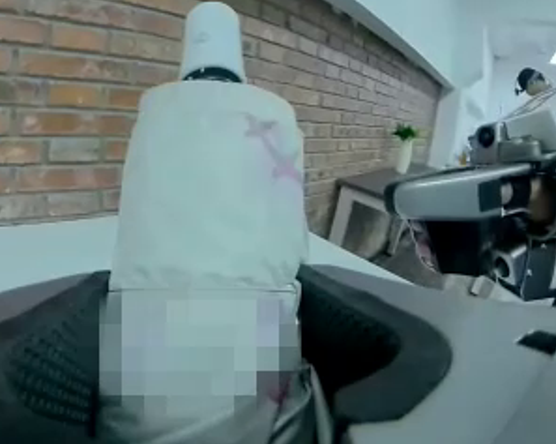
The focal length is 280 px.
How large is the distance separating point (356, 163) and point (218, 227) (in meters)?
1.415

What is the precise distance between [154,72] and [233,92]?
0.558m

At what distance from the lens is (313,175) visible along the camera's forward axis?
1130 mm

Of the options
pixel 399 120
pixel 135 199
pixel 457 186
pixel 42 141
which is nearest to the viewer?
pixel 135 199

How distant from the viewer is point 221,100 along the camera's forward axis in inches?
3.15

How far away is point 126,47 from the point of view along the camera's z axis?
432mm

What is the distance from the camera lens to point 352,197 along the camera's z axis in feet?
4.184

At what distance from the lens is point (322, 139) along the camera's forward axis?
1094mm

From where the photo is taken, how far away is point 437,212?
18.7 cm

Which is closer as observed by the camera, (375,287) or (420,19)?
(375,287)

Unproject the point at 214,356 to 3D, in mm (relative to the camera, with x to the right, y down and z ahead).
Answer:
(-14, 33, 68)

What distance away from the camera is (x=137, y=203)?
0.245ft

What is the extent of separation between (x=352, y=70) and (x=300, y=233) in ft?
3.997

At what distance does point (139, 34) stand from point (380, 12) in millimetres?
899

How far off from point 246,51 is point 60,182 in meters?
0.571

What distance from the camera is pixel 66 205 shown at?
19.08 inches

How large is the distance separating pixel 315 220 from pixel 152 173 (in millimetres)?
1221

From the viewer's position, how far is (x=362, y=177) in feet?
4.599

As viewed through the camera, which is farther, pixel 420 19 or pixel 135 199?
pixel 420 19

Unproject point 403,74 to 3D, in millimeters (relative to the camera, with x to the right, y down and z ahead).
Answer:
(796, -822, 1547)

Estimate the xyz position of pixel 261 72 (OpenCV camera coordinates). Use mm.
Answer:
(-32, -418, 727)

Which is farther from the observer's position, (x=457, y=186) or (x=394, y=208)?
(x=394, y=208)

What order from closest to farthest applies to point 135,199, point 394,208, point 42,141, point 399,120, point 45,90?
point 135,199 < point 394,208 < point 45,90 < point 42,141 < point 399,120
